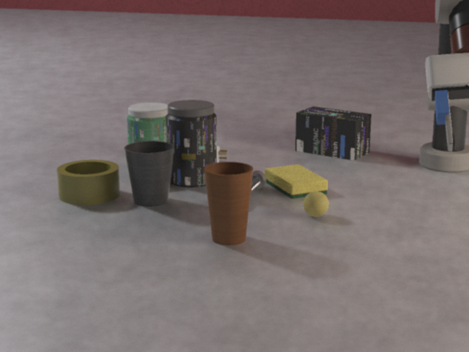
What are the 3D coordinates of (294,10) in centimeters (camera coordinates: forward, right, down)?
(402.4, 29.4, -80.3)

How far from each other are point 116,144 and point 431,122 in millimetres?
727

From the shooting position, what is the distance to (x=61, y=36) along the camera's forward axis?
133.47 inches

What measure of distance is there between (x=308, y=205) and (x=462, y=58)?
12.43 inches

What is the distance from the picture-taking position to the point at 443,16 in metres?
1.208

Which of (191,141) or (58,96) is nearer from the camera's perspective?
(191,141)

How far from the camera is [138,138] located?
62.97 inches

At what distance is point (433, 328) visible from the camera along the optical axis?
3.071ft

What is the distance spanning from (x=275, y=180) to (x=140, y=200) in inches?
9.48

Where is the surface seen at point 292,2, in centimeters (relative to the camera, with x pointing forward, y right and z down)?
(401.6, 28.2, -84.0)

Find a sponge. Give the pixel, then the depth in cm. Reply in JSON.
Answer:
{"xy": [295, 180], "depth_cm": 139.3}

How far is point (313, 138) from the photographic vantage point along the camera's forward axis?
163.8 centimetres

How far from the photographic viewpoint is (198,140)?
141.0cm

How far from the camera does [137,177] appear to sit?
1.326 metres

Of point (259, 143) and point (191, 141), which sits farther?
point (259, 143)

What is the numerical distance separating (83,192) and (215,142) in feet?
0.812

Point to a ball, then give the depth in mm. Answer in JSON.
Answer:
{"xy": [316, 204], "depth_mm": 1272}

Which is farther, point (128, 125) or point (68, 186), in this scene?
point (128, 125)

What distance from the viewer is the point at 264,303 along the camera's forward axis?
99.8 centimetres
